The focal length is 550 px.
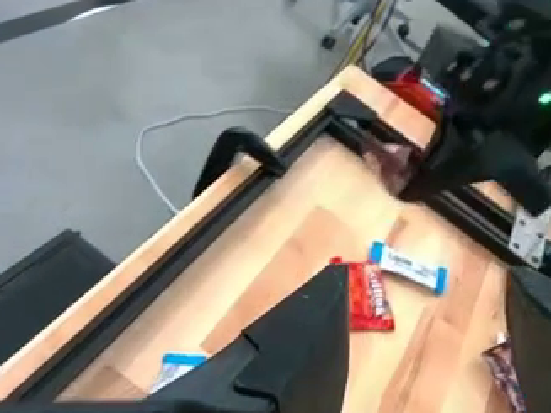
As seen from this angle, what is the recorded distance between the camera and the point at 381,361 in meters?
0.517

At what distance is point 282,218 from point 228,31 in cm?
185.5

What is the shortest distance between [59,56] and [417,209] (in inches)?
60.13

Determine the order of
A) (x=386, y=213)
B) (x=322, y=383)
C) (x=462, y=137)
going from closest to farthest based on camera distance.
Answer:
(x=322, y=383) → (x=462, y=137) → (x=386, y=213)

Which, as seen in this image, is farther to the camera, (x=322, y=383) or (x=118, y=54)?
(x=118, y=54)

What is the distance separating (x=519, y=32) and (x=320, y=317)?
333 mm

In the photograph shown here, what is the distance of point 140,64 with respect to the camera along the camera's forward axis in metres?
1.966

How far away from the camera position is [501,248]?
0.668 metres

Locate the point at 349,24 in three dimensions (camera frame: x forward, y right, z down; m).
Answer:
(2.618, 0.361, -0.885)

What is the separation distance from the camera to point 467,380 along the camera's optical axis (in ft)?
1.763

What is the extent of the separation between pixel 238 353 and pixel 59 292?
2.685 feet

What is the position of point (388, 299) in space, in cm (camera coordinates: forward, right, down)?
(56.9, 12.0, 9.8)

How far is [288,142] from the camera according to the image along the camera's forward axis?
2.124 ft

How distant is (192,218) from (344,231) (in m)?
0.168

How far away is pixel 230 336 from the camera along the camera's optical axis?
1.591 feet

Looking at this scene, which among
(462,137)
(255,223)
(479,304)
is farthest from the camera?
(479,304)

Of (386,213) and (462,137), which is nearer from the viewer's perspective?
(462,137)

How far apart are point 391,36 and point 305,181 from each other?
88.29 inches

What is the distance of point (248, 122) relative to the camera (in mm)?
1966

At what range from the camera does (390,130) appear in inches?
28.75

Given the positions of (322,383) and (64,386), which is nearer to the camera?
(322,383)

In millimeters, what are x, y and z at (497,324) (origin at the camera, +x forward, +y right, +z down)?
(600, 256, 138)

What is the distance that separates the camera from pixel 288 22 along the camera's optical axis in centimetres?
249.9
